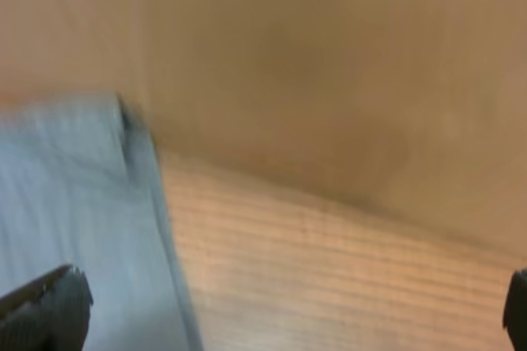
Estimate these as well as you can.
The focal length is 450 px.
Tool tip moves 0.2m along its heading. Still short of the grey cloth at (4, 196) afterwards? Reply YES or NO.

NO.

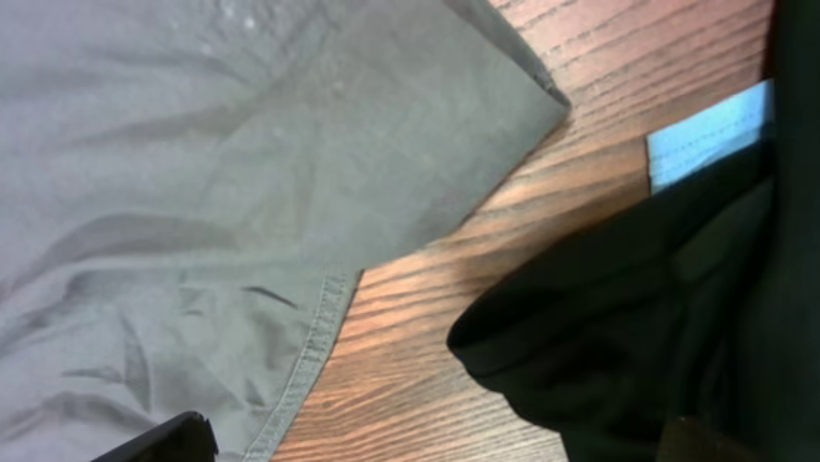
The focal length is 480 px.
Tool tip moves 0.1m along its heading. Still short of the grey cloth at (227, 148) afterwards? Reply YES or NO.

YES.

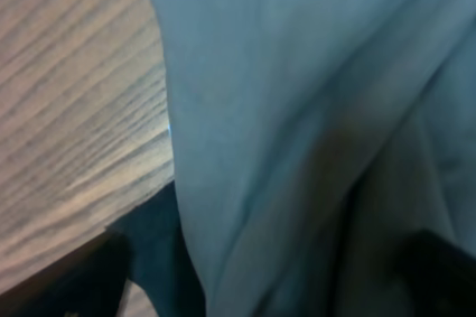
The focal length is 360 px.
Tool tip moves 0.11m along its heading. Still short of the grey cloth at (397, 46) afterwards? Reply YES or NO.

NO.

